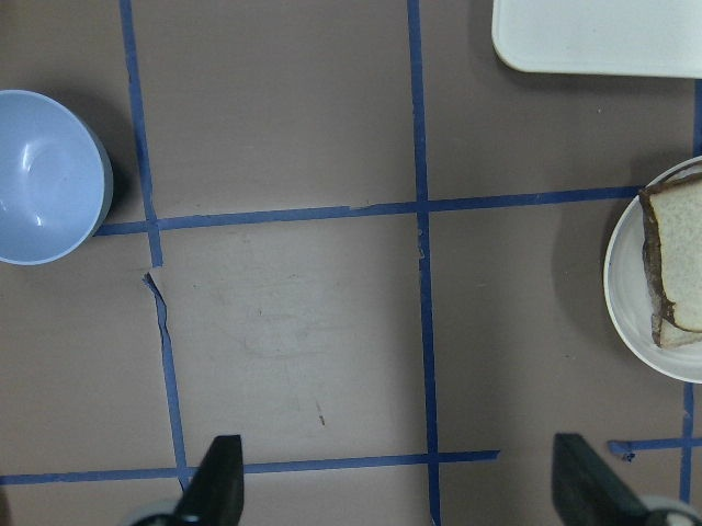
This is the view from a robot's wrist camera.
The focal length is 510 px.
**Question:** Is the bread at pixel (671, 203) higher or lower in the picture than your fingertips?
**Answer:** Higher.

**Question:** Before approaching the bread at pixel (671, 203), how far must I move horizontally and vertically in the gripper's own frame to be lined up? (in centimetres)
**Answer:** 23 cm right; 8 cm up.

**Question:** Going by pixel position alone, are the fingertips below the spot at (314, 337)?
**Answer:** Yes.

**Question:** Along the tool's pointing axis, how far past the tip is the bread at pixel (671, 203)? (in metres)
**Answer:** 0.25 m.

